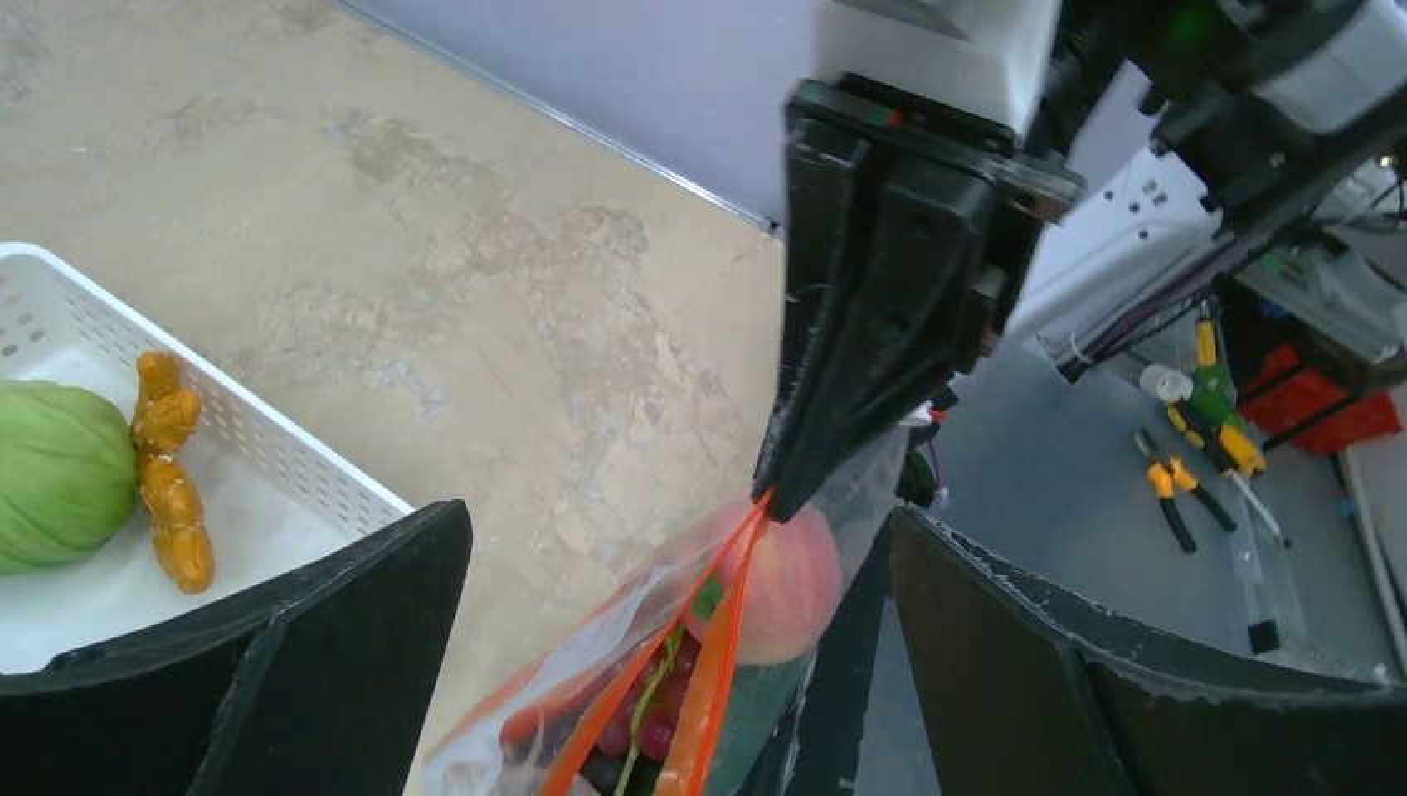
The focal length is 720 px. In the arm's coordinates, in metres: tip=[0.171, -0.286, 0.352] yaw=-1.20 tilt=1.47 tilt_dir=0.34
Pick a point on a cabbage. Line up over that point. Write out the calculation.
Cabbage: at (65, 438)
Where the gripper would land: (501, 771)
Gap right in the image ≈ -0.239 m
Gap up in the image ≈ 0.119 m
Image right, in the arm's axes = (cos(yaw), sin(yaw)) = (cos(-1.20), sin(-1.20)) = (0.362, -0.932)
Image up, in the arm's axes = (-sin(yaw), cos(yaw)) = (0.932, 0.362)
Move = gap right × image right + gap up × image up = -0.239 × (0.362, -0.932) + 0.119 × (0.932, 0.362) = (0.024, 0.266) m
Goal = tip + move = (0.171, -0.286) + (0.024, 0.266) = (0.195, -0.020) m
Length of the move = √(0.024² + 0.266²) = 0.267 m
Lined up before the move (within 0.02 m)? 0.267 ≥ 0.02, so no
